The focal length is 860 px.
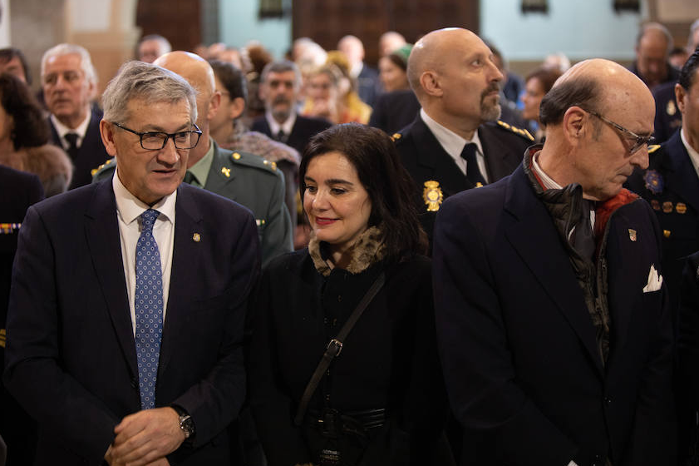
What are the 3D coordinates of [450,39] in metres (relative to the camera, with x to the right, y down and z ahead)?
(0.40, -0.77, 3.40)

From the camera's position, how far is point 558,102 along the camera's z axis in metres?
2.25

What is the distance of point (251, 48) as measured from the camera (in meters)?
7.55

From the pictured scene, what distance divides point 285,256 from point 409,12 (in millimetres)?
11807

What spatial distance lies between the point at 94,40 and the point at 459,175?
33.6 ft

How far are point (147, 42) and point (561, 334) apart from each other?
6.04m

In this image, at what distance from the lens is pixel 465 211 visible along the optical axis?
2.20 meters

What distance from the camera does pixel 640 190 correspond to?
3.22 meters

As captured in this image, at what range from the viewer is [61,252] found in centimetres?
224

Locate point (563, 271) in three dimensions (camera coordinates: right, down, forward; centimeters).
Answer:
(53, 10, 213)

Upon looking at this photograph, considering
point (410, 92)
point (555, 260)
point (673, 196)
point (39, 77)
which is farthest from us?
point (39, 77)

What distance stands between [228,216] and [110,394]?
22.8 inches

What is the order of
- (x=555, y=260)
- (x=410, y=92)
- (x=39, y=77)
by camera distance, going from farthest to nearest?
(x=39, y=77) → (x=410, y=92) → (x=555, y=260)

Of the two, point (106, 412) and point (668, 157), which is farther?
point (668, 157)

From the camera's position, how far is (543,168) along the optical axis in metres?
2.27

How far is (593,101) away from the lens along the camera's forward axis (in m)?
2.19

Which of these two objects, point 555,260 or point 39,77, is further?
point 39,77

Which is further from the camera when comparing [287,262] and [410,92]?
[410,92]

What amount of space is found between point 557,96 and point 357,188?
596 mm

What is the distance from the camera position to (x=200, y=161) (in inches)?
123

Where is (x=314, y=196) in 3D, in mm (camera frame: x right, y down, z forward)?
(-99, -103, 2437)

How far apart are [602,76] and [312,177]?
0.83 metres

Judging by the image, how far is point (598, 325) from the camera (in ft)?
7.16
